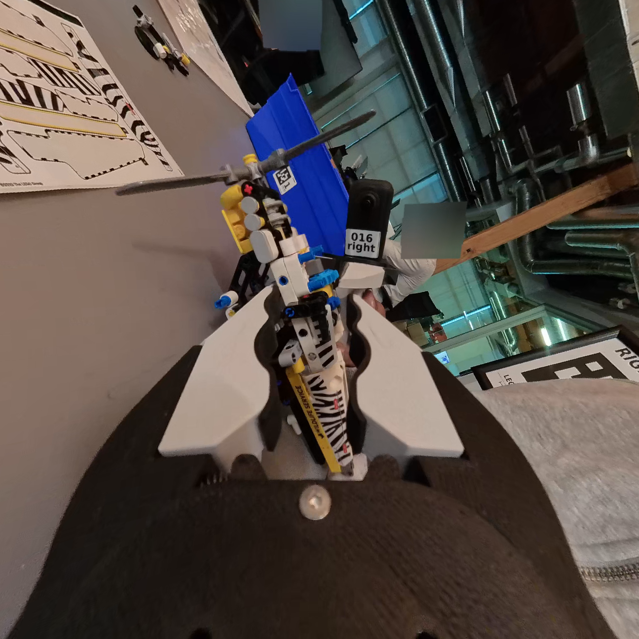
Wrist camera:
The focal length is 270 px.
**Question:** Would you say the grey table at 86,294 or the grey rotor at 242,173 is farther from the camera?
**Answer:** grey rotor

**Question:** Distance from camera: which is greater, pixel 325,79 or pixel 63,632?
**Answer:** pixel 325,79

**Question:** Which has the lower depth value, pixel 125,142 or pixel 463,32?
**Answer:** pixel 125,142

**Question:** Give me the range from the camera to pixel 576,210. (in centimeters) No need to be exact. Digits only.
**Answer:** 234

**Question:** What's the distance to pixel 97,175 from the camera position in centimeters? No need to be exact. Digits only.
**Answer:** 14

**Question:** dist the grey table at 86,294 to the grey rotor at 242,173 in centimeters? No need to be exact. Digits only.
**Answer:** 9

